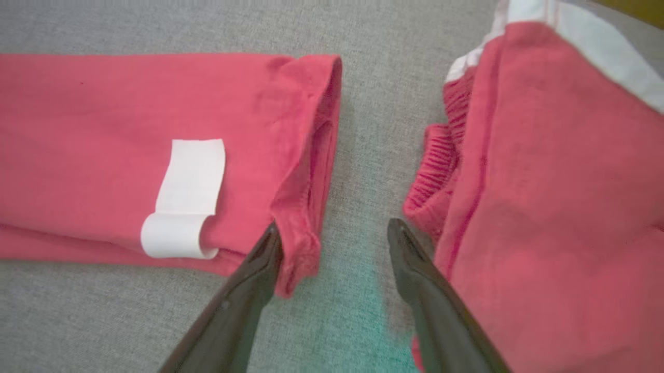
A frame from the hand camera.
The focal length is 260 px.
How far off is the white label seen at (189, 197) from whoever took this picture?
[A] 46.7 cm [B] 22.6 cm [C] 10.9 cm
[C]
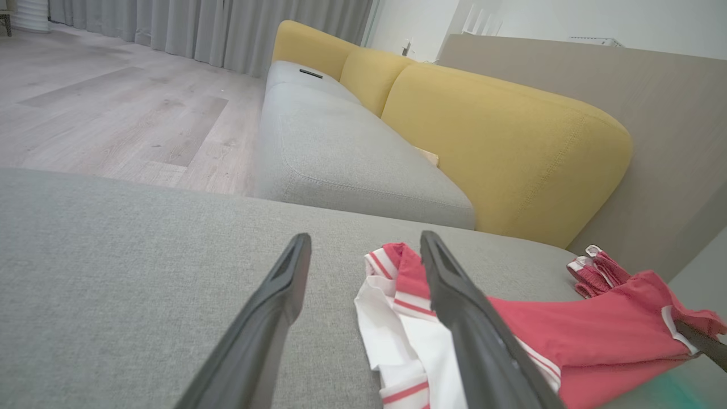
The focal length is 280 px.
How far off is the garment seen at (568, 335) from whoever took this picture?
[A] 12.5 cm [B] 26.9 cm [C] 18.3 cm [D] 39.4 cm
[B]
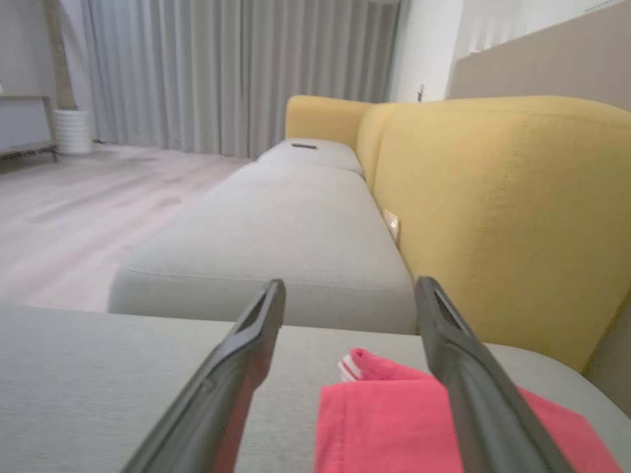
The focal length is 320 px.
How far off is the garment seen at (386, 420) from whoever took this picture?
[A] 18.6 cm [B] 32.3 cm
[A]
